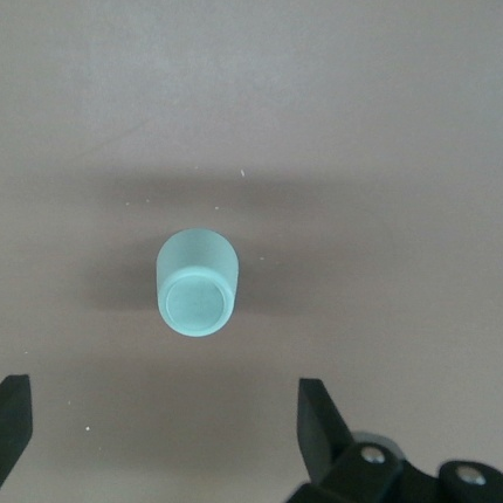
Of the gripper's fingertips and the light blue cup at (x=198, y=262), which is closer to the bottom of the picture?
The gripper's fingertips are nearer the bottom of the picture than the light blue cup at (x=198, y=262).
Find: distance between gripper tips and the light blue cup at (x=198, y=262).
18.3 cm away.
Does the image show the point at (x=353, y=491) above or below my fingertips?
The point at (x=353, y=491) appears below the fingertips in the image.
